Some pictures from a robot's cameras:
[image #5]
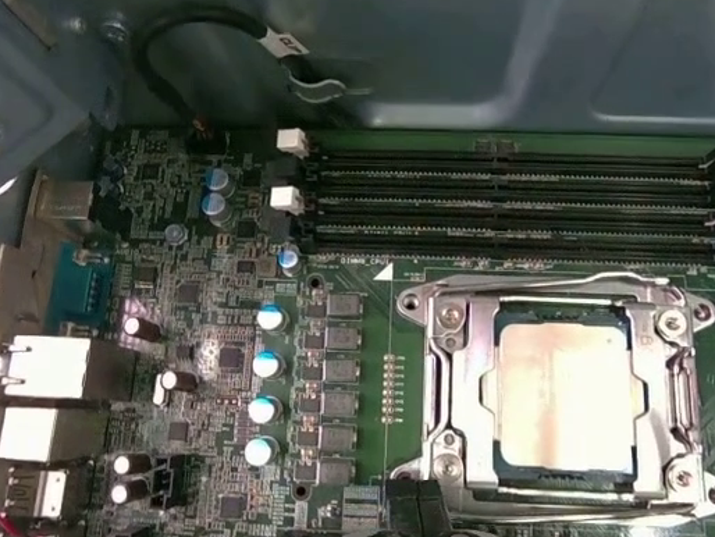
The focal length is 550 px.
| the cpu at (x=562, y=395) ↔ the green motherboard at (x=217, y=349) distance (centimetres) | 11.0 |
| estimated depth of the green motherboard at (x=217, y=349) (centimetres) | 18.2 |
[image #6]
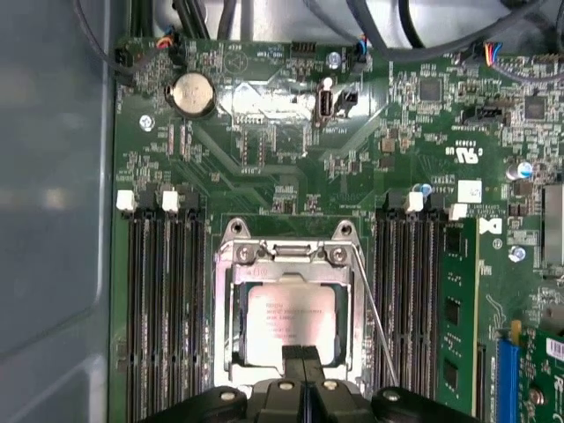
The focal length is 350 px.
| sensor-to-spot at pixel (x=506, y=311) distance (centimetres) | 18.4 |
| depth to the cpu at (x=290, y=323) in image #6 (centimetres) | 17.1 |
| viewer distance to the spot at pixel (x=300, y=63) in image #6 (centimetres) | 18.1 |
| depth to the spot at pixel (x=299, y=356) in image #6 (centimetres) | 14.0 |
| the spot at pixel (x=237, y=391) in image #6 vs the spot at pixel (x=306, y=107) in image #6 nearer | spot at pixel (x=237, y=391) in image #6 |
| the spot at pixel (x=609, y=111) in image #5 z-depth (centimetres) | 18.2 |
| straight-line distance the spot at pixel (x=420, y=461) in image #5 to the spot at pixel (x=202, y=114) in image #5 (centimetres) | 13.8 |
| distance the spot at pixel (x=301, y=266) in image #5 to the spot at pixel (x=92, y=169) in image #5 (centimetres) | 8.3 |
